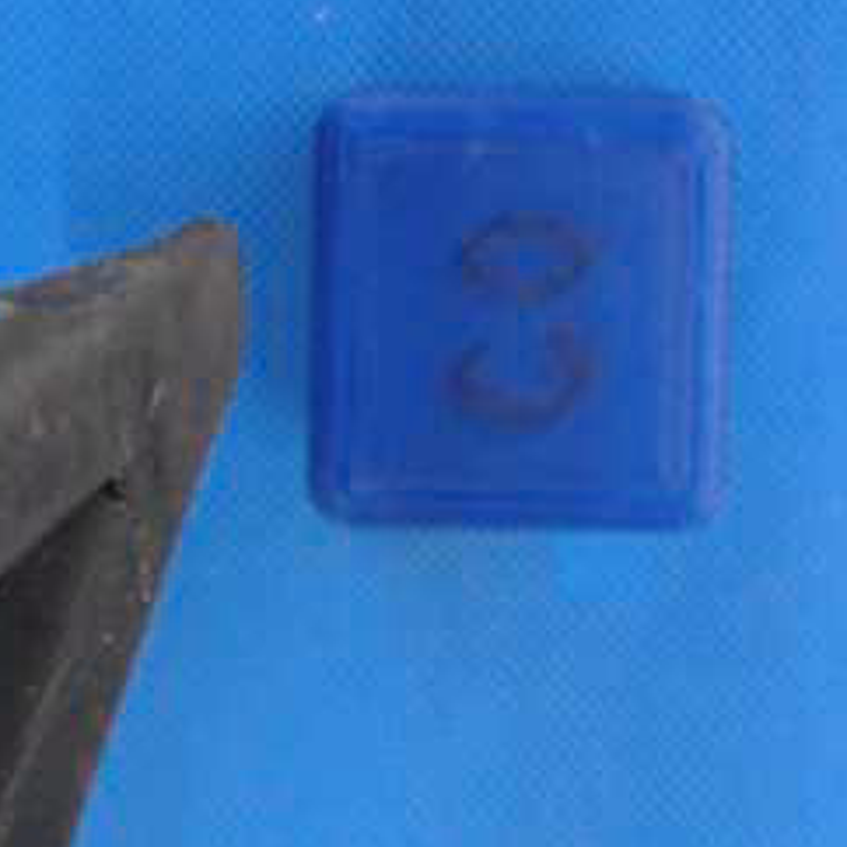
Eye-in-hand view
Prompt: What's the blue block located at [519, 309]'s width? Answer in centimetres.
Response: Approximately 3.8 centimetres.

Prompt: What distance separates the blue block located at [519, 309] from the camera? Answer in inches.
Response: Approximately 7.9 inches.

